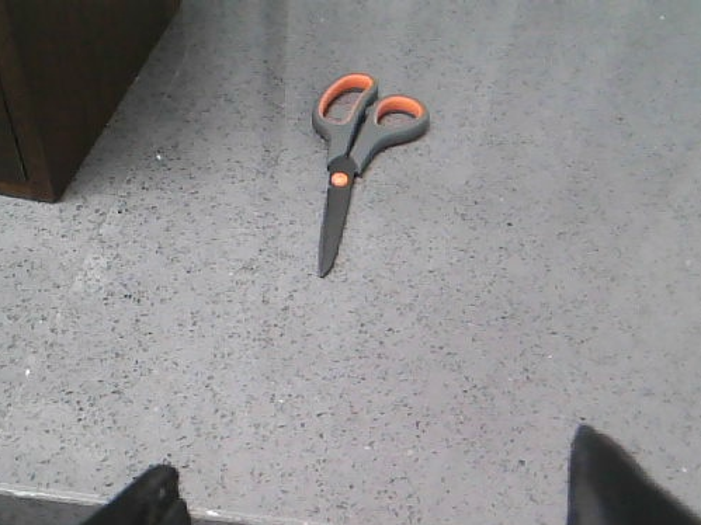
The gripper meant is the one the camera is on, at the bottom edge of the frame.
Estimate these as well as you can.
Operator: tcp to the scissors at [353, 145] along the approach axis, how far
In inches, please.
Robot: 14.6
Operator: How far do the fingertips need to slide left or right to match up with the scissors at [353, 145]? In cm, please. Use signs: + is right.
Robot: -1.7
